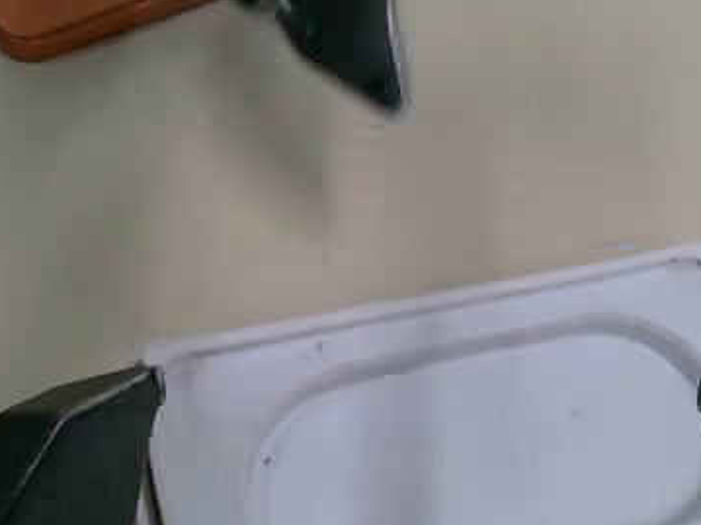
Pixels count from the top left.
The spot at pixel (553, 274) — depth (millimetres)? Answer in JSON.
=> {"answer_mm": 228}
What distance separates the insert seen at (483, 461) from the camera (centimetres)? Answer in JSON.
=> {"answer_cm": 18.0}
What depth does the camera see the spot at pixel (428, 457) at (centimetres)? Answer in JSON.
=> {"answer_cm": 17.9}
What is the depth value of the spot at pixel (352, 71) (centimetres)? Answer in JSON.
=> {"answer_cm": 16.3}
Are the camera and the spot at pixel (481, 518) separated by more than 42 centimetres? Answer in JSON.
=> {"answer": false}
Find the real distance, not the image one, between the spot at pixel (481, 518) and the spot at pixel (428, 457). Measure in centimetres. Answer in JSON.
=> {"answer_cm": 1.9}
